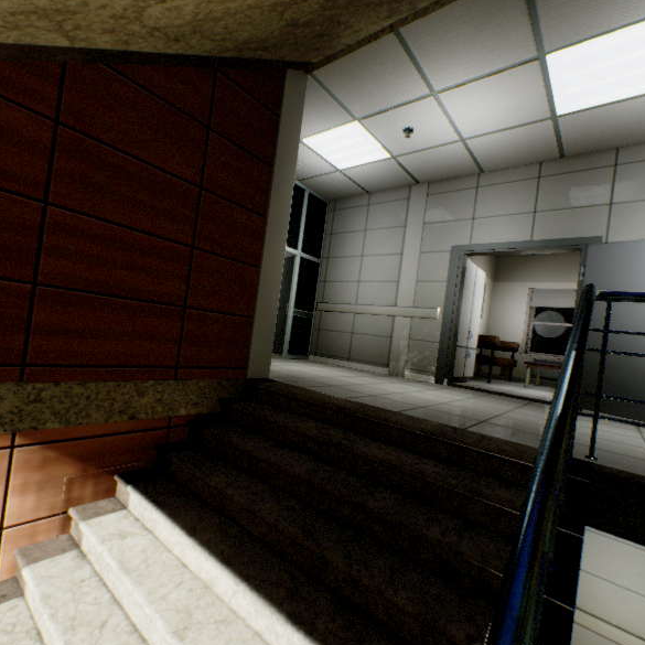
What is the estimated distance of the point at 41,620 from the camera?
1.79 meters

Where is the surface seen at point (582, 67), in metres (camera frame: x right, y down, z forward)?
(2.41, -2.36, 3.40)

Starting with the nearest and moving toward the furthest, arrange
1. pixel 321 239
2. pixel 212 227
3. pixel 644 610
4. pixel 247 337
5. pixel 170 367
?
1. pixel 170 367
2. pixel 212 227
3. pixel 247 337
4. pixel 644 610
5. pixel 321 239

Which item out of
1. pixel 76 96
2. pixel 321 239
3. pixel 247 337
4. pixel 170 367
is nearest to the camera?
pixel 76 96

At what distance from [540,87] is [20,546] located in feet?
19.0

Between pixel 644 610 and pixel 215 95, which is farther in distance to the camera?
pixel 644 610

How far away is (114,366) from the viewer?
8.22 feet

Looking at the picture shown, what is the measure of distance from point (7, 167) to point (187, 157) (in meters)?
1.19

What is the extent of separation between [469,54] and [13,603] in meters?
5.36

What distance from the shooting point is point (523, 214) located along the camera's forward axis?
5.10 m

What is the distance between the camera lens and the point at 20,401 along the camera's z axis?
2.08m

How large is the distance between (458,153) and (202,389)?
4631 millimetres

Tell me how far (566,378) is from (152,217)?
2.75 m

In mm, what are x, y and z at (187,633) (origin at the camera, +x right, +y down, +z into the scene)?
(-597, 1380, 1514)

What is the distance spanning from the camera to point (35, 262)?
212 cm

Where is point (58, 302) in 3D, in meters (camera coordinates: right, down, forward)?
(-1.69, -0.12, 2.22)

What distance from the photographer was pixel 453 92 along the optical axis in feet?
12.8

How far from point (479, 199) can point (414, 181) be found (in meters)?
1.12

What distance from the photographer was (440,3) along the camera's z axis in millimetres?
2848

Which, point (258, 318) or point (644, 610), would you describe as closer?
point (258, 318)

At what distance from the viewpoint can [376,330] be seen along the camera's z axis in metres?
6.34

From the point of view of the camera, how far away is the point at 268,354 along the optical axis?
3.63m

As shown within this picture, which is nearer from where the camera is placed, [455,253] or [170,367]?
[170,367]
